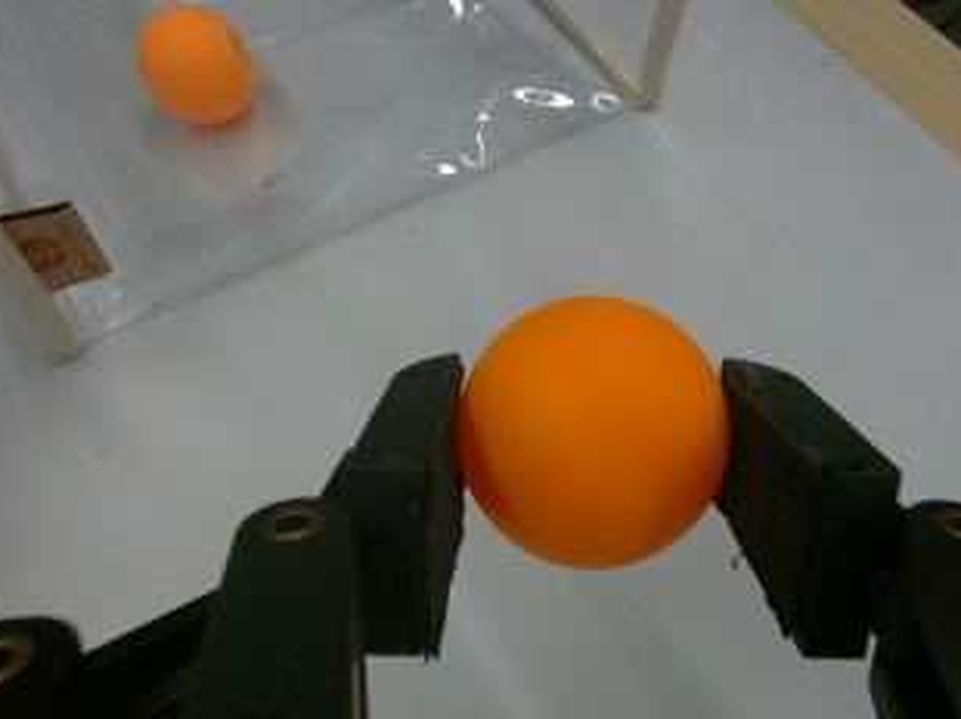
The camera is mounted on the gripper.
### Can you tell whether the small label near (54, 240) is broader than 1.3 inches? True or false?
False.

### Is the small label near (54, 240) farther from the camera than the orange ping-pong ball near (190, 54), or is it the other way around?
orange ping-pong ball

### Taking depth into account, what's the distance between the small label near (54, 240) and the orange ping-pong ball near (190, 54) (inches)? Leave out the unit.
3.7

